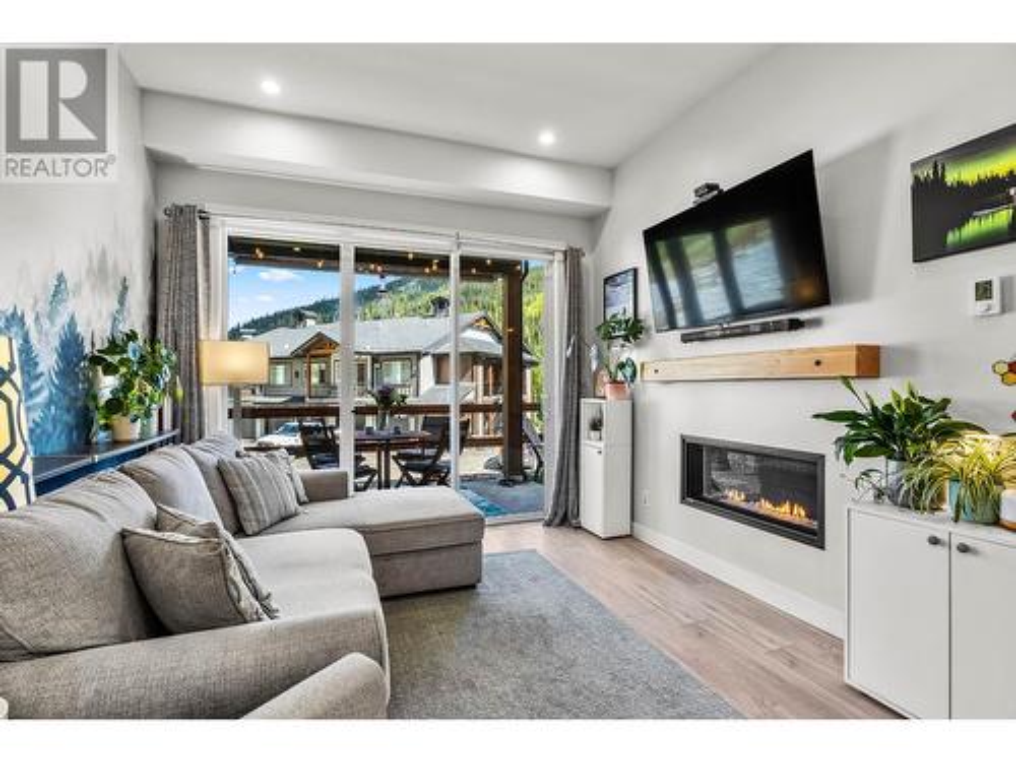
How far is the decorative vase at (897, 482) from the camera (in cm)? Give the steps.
Edges: (895, 459), (895, 505)
True size ≈ 17.9 cm
Size in the image = 505 - 459 = 46 px
Focal length ≈ 510 px
Depth = focal length × true size / size in the image = 510 × 17.9 / 46 = 198.5 cm
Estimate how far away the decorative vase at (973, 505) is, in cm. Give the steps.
Edges: (947, 502), (1000, 502)
True size ≈ 17.4 cm
Size in the image = 1000 - 947 = 53 px
Depth = focal length × true size / size in the image = 510 × 17.4 / 53 = 167.4 cm
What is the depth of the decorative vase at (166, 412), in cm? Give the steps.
Edges: (165, 397), (165, 432)
True size ≈ 23.2 cm
Size in the image = 432 - 397 = 35 px
Depth = focal length × true size / size in the image = 510 × 23.2 / 35 = 338.1 cm
